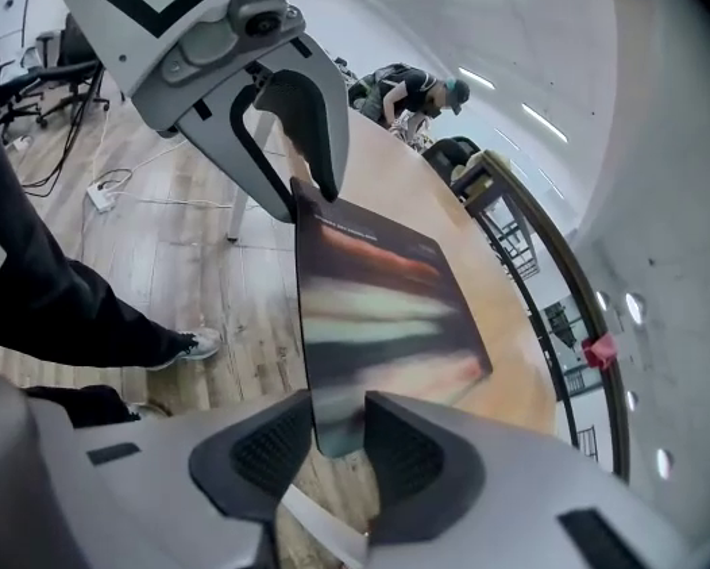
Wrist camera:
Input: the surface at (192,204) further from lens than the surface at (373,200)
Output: yes
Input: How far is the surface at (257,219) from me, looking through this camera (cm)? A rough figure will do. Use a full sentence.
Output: Looking through the camera, the surface at (257,219) is about 107cm away.
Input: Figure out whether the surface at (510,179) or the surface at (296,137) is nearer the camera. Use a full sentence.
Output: From the camera's viewpoint, the closer of the surface at (296,137) and the surface at (510,179) is the surface at (296,137).
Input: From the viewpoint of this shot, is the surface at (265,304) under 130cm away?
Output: yes
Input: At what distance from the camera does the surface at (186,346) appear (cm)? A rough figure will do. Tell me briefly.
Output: The surface at (186,346) appears at a camera distance of 55cm.
